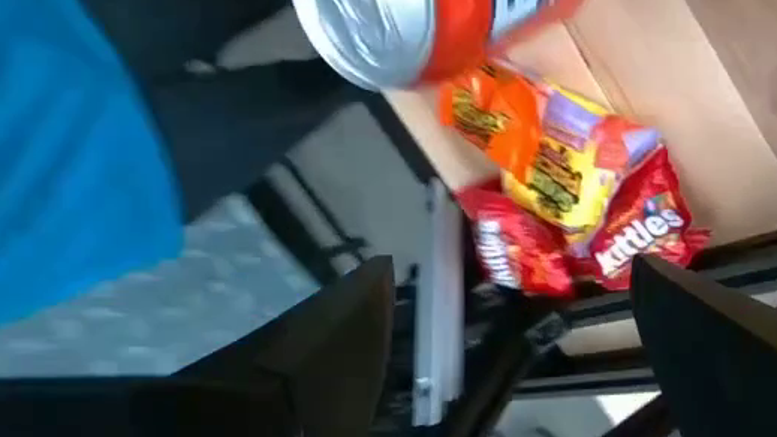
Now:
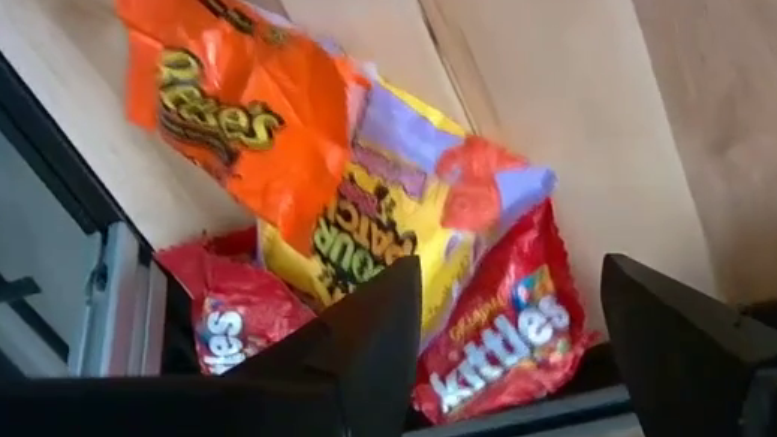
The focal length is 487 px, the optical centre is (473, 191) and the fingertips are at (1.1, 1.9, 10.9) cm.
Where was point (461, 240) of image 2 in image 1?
[608, 175]
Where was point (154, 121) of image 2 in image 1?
[452, 124]
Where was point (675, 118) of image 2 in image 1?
[741, 87]
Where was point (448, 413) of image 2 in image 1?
[608, 277]
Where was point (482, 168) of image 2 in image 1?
[615, 133]
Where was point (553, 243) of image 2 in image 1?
[669, 175]
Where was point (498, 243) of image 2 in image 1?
[631, 175]
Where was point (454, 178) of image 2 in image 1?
[599, 140]
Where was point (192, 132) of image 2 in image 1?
[469, 128]
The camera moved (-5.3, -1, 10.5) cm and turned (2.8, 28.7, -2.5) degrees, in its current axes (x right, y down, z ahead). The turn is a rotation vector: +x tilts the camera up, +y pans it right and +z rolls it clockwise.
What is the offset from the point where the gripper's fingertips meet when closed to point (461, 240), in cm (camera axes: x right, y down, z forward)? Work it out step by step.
Match in image 1: (608, 175)
Lens distortion: small
With the camera's turn undone = (608, 175) rotated by (-2.8, -28.7, 2.5) degrees = (359, 200)
Parallax in x = 359 - 461 = -102 px
Pixels from centre = 359 - 473 = -114 px
Depth = (focal length * move right - pixels from centre * move ahead) / parallax = (487 * (-5.3) - (-114) * 10.5) / (-102) = (-2581.1 - (-1197)) / (-102) = -1384.1 / (-102) = 13.6 cm
Right of the camera = (x - centre x) * depth / focal length = (461 - 473) * 13.6 / 487 = -0.3 cm
Down from the camera = (y - centre y) * depth / focal length = (240 - 191) * 13.6 / 487 = 1.4 cm
Offset = (right, down, depth) - fingertips = (-0.3, 1.4, 13.6) - (1.1, 1.9, 10.9) = (-1.4, -0.5, 2.7) cm
Between the fingers? no
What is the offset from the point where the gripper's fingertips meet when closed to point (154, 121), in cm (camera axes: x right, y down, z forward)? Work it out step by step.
Match in image 1: (452, 124)
Lens distortion: small, but there's too little parallax to triangulate reliably
Estimated depth: about 13.7 cm
Right of the camera = (x - centre x) * depth / focal length = (154 - 473) * 13.7 / 487 = -9.0 cm
Down from the camera = (y - centre y) * depth / focal length = (121 - 191) * 13.7 / 487 = -2.0 cm
Offset = (right, down, depth) - fingertips = (-9.0, -2.0, 13.7) - (1.1, 1.9, 10.9) = (-10.1, -3.9, 2.8) cm
Between the fingers? no
